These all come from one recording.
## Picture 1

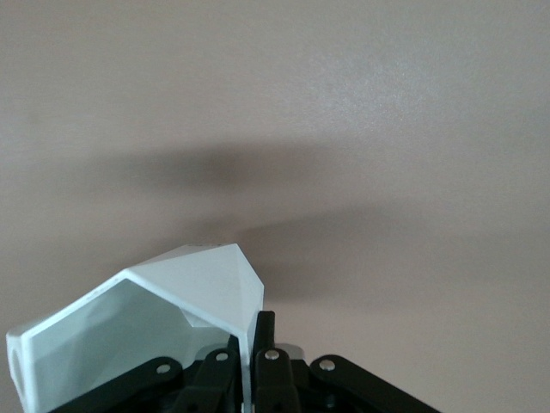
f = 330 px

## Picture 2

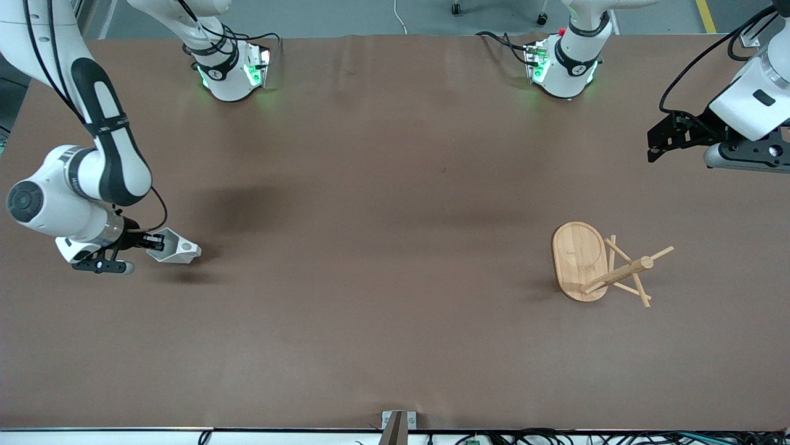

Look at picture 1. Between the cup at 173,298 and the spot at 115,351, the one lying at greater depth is the spot at 115,351.
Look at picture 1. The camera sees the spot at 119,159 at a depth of 23.3 cm.
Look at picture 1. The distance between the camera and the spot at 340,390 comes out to 9.8 cm.
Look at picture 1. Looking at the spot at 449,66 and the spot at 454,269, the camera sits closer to the spot at 449,66.
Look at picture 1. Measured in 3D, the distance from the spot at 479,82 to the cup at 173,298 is 21.6 cm.
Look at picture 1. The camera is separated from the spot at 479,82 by 20.6 cm.
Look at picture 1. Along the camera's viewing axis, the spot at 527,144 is 21.3 cm out.
